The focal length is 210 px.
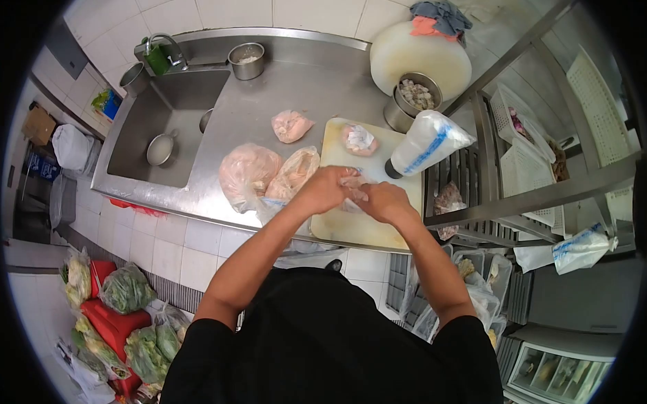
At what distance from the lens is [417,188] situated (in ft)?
2.140

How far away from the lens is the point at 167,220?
1.314m

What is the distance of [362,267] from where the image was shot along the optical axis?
1458 mm

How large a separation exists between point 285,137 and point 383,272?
4.101 feet

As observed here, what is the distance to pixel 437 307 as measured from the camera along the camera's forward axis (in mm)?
338

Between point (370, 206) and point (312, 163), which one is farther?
point (312, 163)

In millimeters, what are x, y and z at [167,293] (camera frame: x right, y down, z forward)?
(-1257, 720, 1241)

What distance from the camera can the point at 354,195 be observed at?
1.650 ft

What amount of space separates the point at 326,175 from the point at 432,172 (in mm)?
697

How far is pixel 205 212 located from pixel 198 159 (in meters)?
0.183

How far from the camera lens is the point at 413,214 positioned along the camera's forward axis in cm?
37.4

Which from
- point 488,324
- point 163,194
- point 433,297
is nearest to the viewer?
point 433,297

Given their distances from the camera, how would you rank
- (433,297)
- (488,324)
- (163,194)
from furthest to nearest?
1. (488,324)
2. (163,194)
3. (433,297)

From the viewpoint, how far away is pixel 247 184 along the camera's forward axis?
20.77 inches

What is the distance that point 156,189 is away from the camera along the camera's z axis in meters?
0.582

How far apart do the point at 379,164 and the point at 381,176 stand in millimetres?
37

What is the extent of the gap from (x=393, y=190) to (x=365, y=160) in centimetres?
25.6

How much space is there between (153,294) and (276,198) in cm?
154.3

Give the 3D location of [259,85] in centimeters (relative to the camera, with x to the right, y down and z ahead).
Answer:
(-24.3, -44.8, 69.9)

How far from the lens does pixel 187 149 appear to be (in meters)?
0.947

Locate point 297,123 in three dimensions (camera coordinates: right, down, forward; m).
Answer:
(-0.080, -0.242, 0.625)
